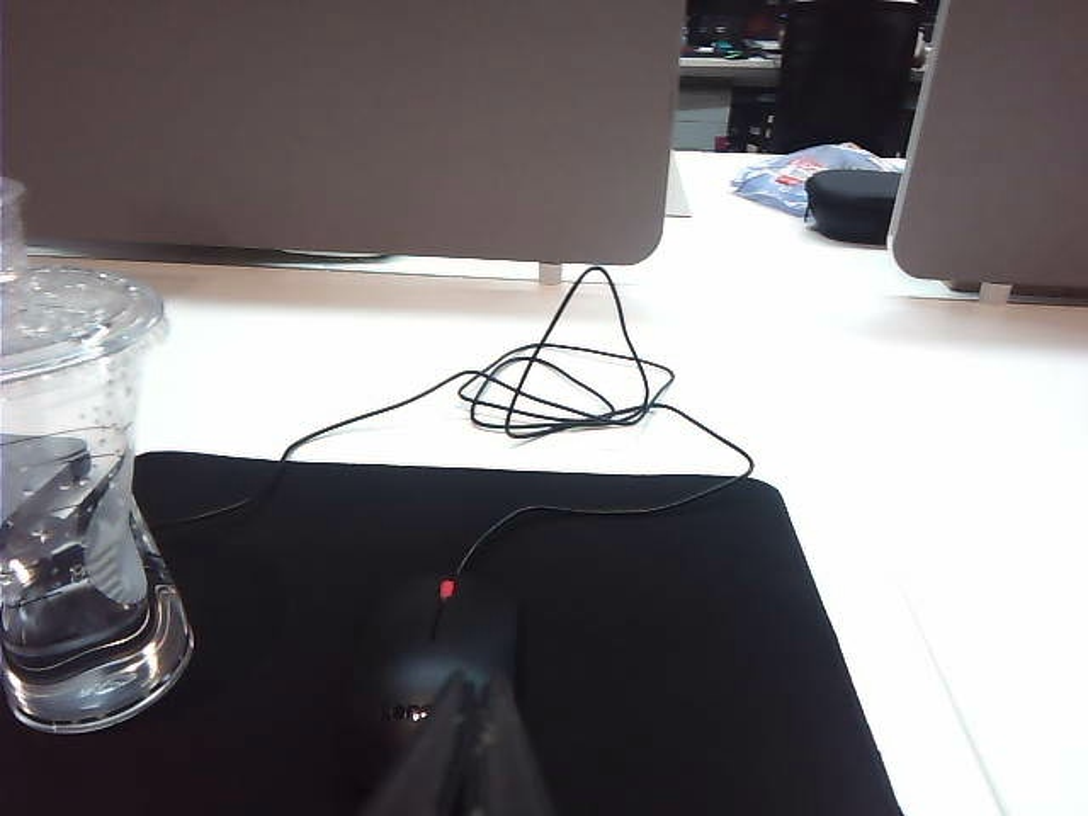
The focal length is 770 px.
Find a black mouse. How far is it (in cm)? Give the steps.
Location: (436, 624)
Opposite edges: (354, 668), (514, 668)
Size in pixels = 514 - 354 = 160 px
True size ≈ 5.6 cm
Depth = focal length · true size / size in pixels = 770 · 5.6 / 160 = 26.9 cm
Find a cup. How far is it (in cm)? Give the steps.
Location: (96, 638)
Opposite edges: (96, 272), (96, 728)
Size in pixels = 728 - 272 = 456 px
True size ≈ 15.8 cm
Depth = focal length · true size / size in pixels = 770 · 15.8 / 456 = 26.7 cm
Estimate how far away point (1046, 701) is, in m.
0.298
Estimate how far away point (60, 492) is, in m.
0.232
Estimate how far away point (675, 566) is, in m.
0.360
